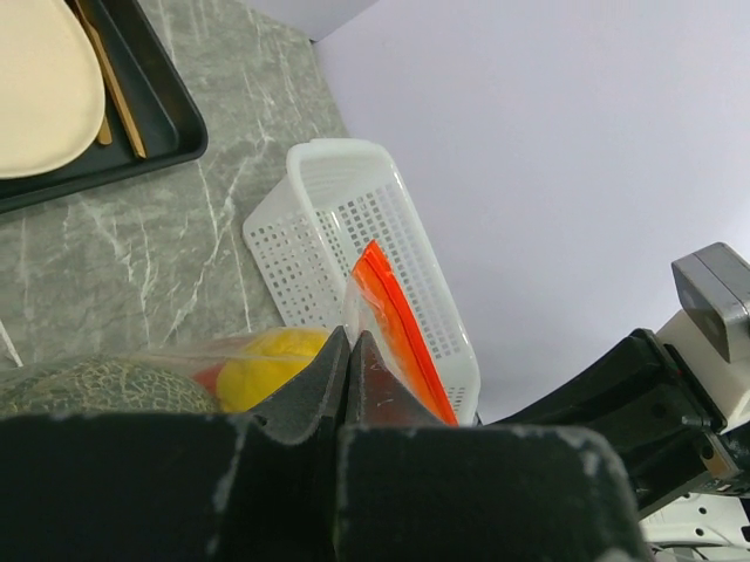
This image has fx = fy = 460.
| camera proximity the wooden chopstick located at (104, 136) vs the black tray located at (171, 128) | the wooden chopstick |
